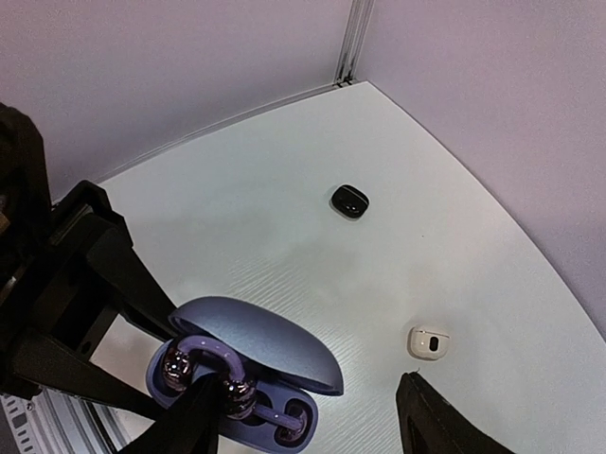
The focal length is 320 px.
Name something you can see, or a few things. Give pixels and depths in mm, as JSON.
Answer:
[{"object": "white case", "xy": [429, 341], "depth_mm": 369}, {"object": "black case", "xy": [349, 200], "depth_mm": 473}]

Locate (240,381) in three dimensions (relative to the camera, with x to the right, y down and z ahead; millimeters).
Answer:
(-19, 48, 91)

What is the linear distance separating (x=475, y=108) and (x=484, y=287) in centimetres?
31.3

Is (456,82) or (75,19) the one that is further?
(456,82)

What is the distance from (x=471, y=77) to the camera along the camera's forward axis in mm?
474

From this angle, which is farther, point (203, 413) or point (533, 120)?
point (533, 120)

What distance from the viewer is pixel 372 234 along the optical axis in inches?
18.49

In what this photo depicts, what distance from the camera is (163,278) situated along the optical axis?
39.4cm

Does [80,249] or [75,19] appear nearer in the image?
[80,249]

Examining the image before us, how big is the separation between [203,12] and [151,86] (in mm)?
145

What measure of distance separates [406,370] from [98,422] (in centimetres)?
38.9

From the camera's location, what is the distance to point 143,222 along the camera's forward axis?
43.1 cm

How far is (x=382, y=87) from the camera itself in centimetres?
66.1

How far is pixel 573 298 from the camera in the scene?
452 mm

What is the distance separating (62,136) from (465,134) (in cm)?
70.6

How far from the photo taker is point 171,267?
1.325 ft

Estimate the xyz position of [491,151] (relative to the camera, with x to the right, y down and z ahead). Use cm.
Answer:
(34.3, -13.6, 51.4)

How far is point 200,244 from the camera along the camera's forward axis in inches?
16.79
